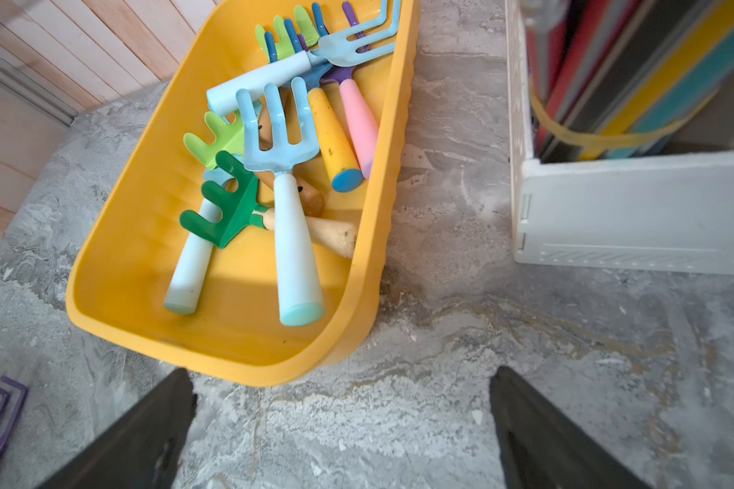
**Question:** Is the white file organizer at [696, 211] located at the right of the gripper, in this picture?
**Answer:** yep

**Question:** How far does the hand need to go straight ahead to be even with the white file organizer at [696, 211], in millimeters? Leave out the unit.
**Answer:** 37

